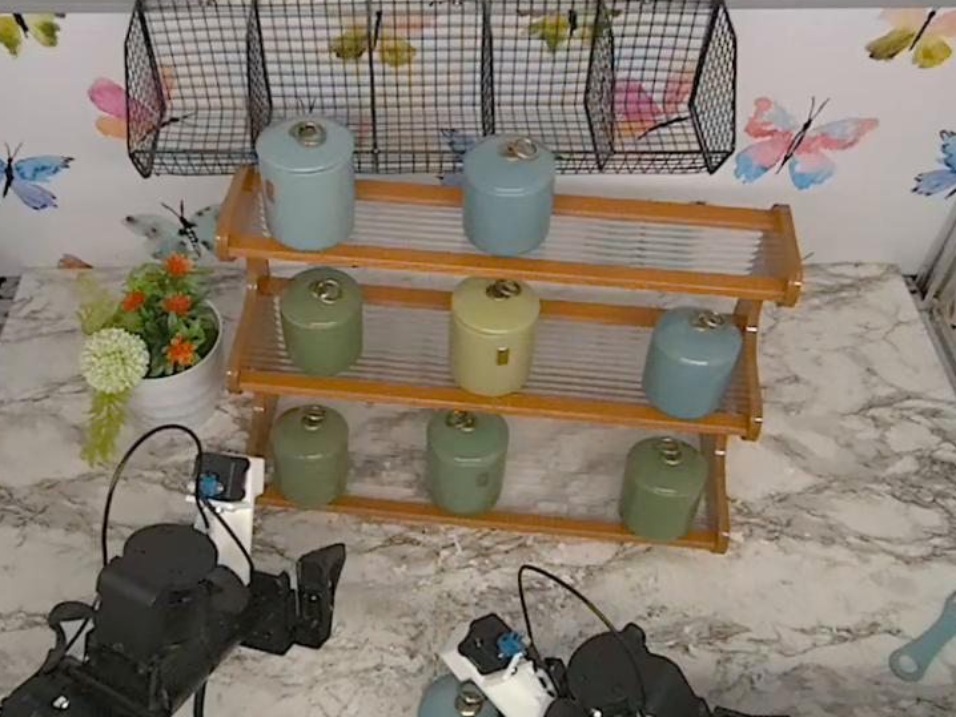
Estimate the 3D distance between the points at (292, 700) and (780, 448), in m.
0.58
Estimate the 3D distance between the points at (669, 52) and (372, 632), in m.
0.63
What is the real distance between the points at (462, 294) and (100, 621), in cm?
43.8
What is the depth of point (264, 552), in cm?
100.4
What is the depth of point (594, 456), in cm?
107.4
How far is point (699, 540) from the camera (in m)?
0.98
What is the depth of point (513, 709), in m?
0.72
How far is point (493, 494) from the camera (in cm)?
101.1
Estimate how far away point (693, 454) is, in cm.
97.0
